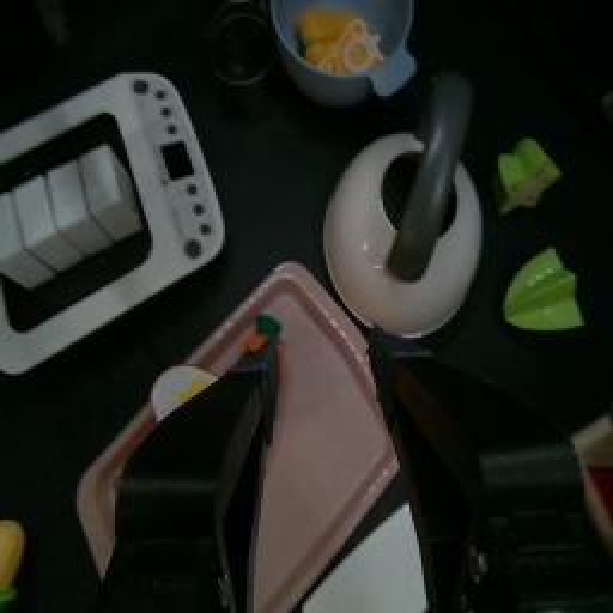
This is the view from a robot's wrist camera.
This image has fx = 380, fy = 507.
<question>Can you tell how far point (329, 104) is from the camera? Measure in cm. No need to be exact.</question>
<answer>31</answer>
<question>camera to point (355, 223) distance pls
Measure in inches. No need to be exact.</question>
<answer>10</answer>
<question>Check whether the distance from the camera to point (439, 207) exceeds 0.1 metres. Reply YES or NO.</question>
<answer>YES</answer>
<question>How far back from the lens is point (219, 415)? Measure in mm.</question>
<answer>92</answer>
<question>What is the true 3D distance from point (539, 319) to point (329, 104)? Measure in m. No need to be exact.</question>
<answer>0.21</answer>
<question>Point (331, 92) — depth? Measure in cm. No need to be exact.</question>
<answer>30</answer>
